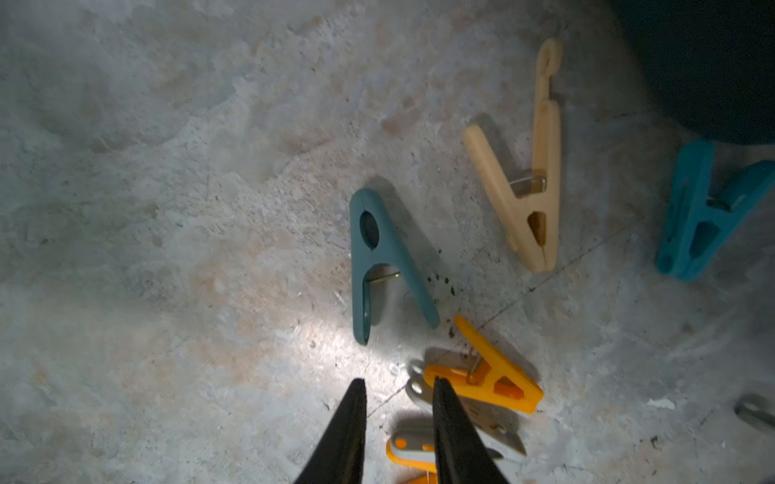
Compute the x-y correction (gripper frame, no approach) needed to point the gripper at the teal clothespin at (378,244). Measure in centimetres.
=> 0.6 centimetres left, then 3.7 centimetres up
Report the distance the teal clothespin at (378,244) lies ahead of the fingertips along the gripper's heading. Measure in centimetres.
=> 3.4 centimetres
